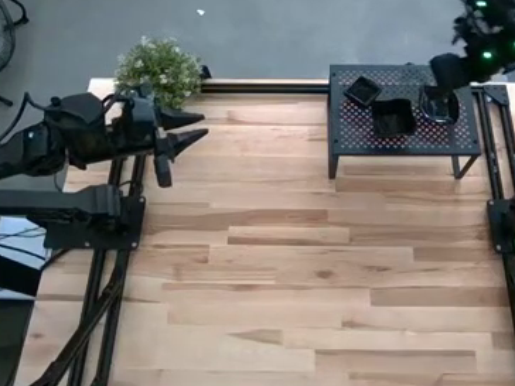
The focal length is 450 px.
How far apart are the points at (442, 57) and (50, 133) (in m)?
0.627
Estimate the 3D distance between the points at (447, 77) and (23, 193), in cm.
79.2
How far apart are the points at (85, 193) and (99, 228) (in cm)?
8.2
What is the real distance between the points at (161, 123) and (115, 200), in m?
0.263
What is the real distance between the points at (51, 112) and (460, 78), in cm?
62.0
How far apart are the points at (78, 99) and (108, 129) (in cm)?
7.8
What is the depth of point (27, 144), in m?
0.670
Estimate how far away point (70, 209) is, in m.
0.878
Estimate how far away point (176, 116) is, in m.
0.755
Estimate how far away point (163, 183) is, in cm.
70.8
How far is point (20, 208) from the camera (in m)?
0.828
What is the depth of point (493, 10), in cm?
67.2
